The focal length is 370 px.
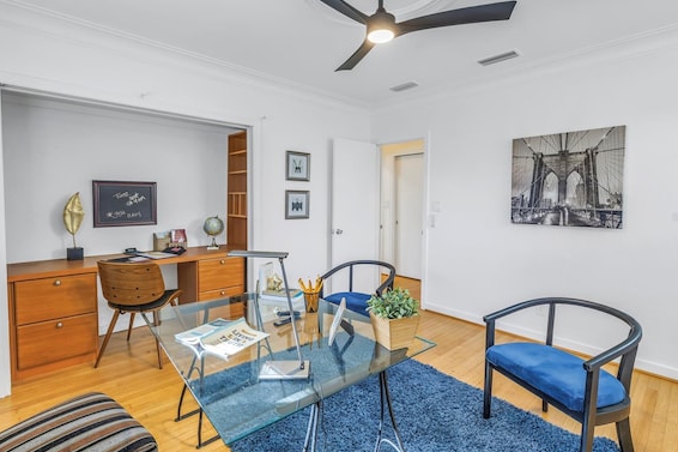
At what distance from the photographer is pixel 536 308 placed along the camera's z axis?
3368mm

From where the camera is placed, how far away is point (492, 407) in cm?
233

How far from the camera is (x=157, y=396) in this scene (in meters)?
2.41

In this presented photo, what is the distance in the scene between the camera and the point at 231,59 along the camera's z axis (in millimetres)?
3090

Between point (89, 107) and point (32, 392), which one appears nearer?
point (32, 392)

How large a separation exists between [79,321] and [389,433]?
2356 mm

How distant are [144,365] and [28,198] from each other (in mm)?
1681

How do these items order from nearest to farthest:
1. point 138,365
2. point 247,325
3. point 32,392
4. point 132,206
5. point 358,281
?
1. point 247,325
2. point 32,392
3. point 138,365
4. point 132,206
5. point 358,281

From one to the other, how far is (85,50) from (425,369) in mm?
3343

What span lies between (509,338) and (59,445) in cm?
339

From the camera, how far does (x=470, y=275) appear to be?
12.5 ft

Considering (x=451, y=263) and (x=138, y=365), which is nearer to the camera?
(x=138, y=365)

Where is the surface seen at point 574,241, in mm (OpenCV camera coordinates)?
(1949, 126, 3112)

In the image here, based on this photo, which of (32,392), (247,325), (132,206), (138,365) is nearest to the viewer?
(247,325)

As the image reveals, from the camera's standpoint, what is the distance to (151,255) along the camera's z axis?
3.33 metres

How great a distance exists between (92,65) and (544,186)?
3.67 m

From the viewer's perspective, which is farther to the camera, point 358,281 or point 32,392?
point 358,281

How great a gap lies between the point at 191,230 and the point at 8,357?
6.06 feet

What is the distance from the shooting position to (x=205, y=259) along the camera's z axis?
3.40 m

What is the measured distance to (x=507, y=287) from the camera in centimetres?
355

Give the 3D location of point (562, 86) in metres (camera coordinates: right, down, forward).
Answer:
(1.87, -1.17, 3.12)

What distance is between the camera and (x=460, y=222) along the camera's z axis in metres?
3.84

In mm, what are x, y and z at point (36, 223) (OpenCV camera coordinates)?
(-2527, -22, 3040)
